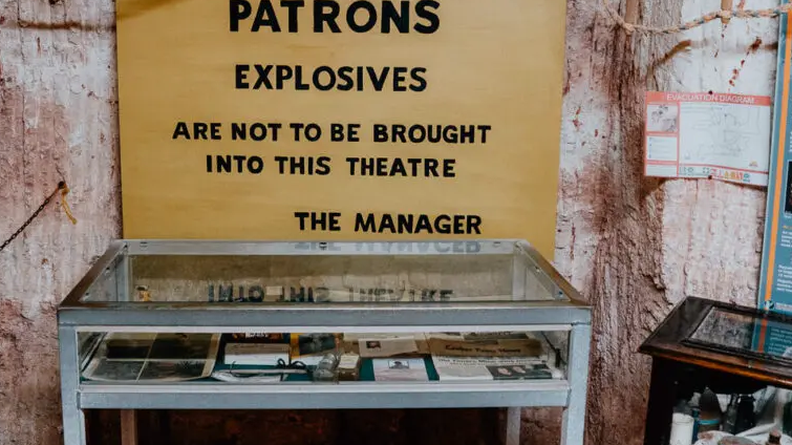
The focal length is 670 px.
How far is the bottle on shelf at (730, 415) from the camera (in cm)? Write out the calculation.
Edges: (733, 394), (728, 432)
True size ≈ 10.2 cm
Apparent size = √((733 - 728)² + (432 - 394)²) = 38 px
Distance from the camera = focal length × true size / apparent size = 670 × 10.2 / 38 = 179.8 cm
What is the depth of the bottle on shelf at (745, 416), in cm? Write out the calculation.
Edges: (746, 394), (739, 433)
True size ≈ 10.5 cm
Apparent size = √((746 - 739)² + (433 - 394)²) = 40 px
Distance from the camera = focal length × true size / apparent size = 670 × 10.5 / 40 = 175.9 cm
